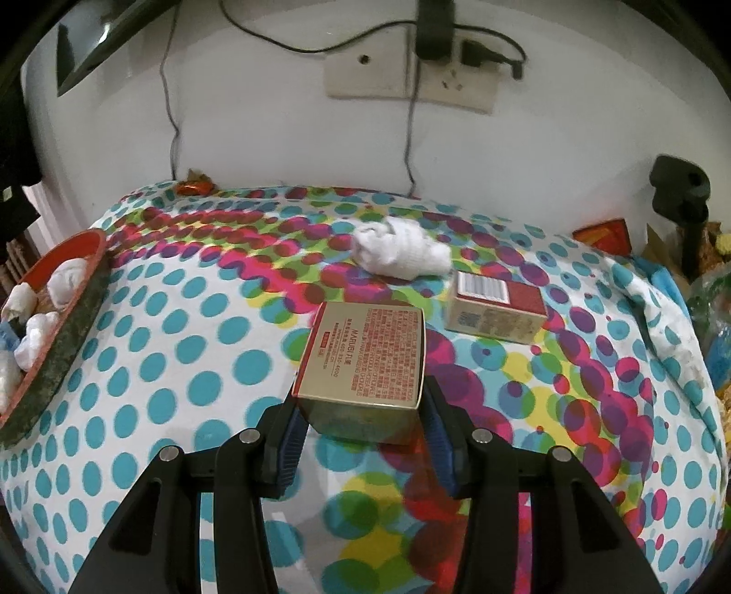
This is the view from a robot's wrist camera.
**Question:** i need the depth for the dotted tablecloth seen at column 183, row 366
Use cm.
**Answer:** Depth: 15.2 cm.

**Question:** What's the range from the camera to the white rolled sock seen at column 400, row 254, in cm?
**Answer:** Depth: 18.5 cm.

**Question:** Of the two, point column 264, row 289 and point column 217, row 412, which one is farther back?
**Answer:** The farther one is point column 264, row 289.

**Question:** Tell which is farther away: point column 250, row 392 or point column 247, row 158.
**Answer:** Probably point column 247, row 158.

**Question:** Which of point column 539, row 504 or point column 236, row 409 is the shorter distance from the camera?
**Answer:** Point column 539, row 504 is nearer the lens.

